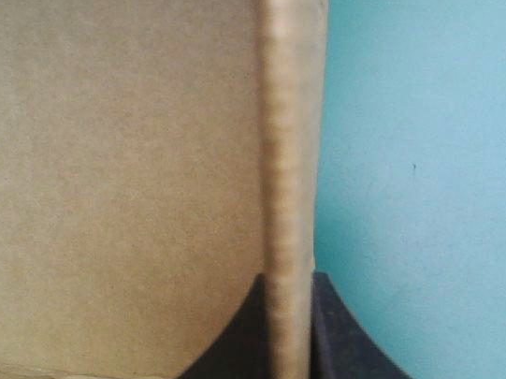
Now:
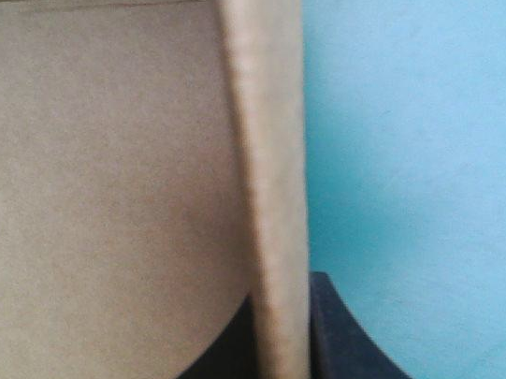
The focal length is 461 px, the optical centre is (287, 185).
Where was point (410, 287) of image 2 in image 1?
hidden
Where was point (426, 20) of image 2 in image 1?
[318, 143]
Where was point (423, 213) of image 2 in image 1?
[325, 241]
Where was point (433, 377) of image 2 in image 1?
hidden
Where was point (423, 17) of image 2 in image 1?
[316, 142]
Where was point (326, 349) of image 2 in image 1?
on the gripper
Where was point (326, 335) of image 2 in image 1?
on the gripper
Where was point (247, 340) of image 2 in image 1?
on the gripper
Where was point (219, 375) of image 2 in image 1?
on the gripper
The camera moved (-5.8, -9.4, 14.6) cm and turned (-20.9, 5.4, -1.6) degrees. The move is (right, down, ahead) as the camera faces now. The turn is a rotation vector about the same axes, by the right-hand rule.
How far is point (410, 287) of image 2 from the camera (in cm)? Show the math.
Same point in image 1: hidden, so can't triangulate
Estimated depth ~ 19.2 cm
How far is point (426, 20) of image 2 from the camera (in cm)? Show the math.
Same point in image 1: (318, 143)
Lens distortion: small
Corrected for the turn = (318, 143) rotated by (20.9, -5.4, 1.6) degrees = (279, -40)
Shift in x = 279 - 426 = -147 px
Pixels from centre = 279 - 287 = -8 px
Depth = (focal length * move right - pixels from centre * move ahead) / shift = (461 * (-5.8) - (-8) * 14.6) / (-147) = (-2673.8 - (-116.8)) / (-147) = -2557 / (-147) = 17.4 cm
